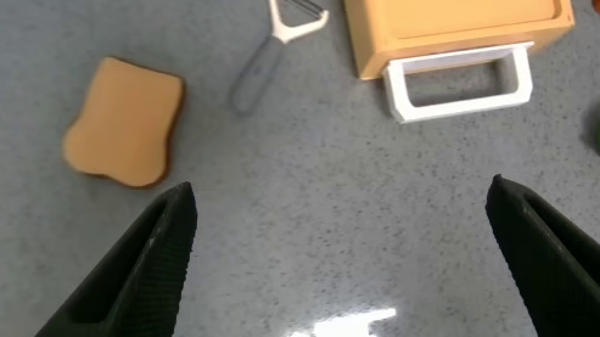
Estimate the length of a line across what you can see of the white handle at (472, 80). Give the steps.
Actual size ≈ 14.8 cm
Edge pixels: (387, 93), (529, 73)
Size in pixels = √((529 − 387)² + (93 − 73)²) = 143 px
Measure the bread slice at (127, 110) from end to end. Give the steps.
Actual size ≈ 10.8 cm
Edge pixels: (108, 177), (140, 69)
Size in pixels = √((140 − 108)² + (177 − 69)²) = 113 px
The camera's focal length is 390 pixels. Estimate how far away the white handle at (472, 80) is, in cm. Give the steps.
Depth = focal length × actual size / size in pixels = 390 × 14.8 / 143 = 40.4 cm
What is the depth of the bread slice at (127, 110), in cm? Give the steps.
Depth = focal length × actual size / size in pixels = 390 × 10.8 / 113 = 37.3 cm
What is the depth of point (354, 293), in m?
0.409
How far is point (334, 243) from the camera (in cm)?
40.8
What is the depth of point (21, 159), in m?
0.379
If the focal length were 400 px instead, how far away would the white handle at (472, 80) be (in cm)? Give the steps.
Depth = focal length × actual size / size in pixels = 400 × 14.8 / 143 = 41.4 cm
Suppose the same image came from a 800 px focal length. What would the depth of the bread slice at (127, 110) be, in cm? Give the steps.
Depth = focal length × actual size / size in pixels = 800 × 10.8 / 113 = 76.5 cm
